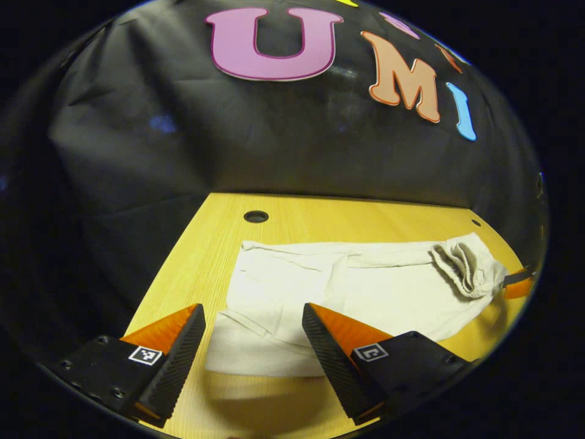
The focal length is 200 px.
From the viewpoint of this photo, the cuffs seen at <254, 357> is 142 millimetres away.
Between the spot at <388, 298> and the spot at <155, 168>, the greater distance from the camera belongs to the spot at <155, 168>.
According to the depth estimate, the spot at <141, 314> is 157 millimetres from the camera.
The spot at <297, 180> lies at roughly 497 millimetres from the camera.
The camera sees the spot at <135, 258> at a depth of 451 millimetres.
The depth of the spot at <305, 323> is 133 millimetres.
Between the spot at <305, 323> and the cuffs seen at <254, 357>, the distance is 73 millimetres.
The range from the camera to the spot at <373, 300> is 221 millimetres.
